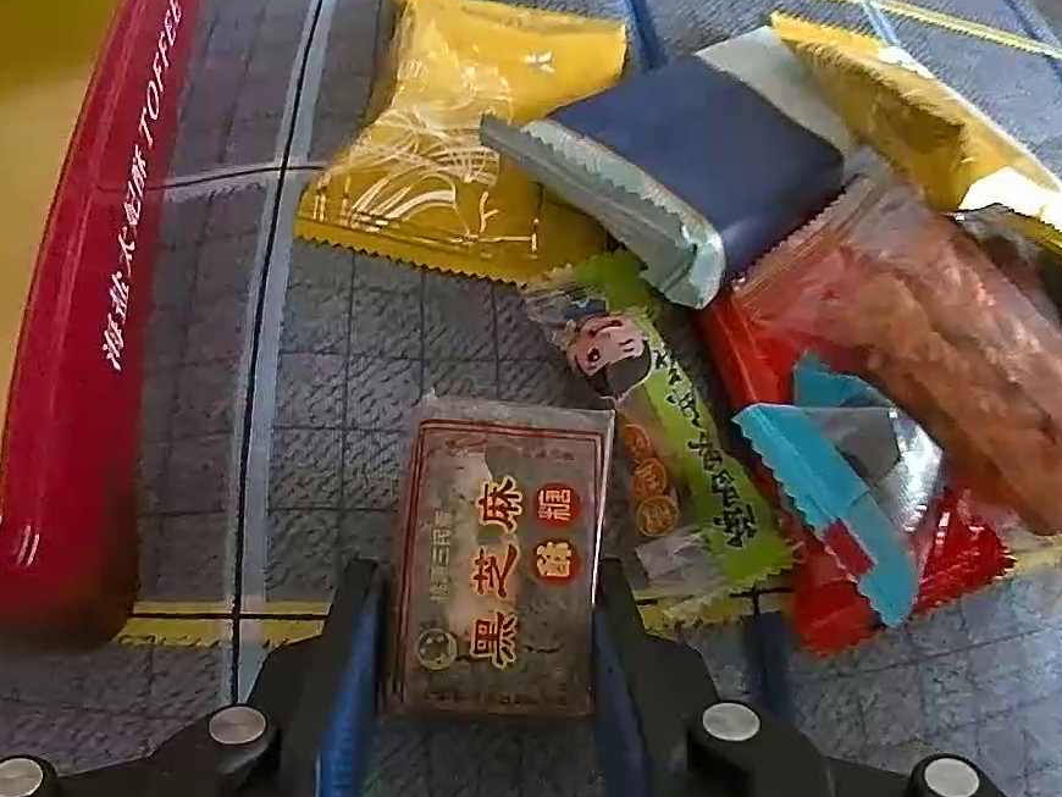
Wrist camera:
- After applying np.flipud to the image, which would appear lower, the brown sesame candy packet at column 502, row 537 or the navy pack?
- The navy pack.
- Slicing the image top to bottom at a point between the brown sesame candy packet at column 502, row 537 and the navy pack, would the brown sesame candy packet at column 502, row 537 be in the right or left half?
- Left.
- Which side of the brown sesame candy packet at column 502, row 537, right or left as the camera sees it, would you poke so that it slides farther from the navy pack?
- Right.
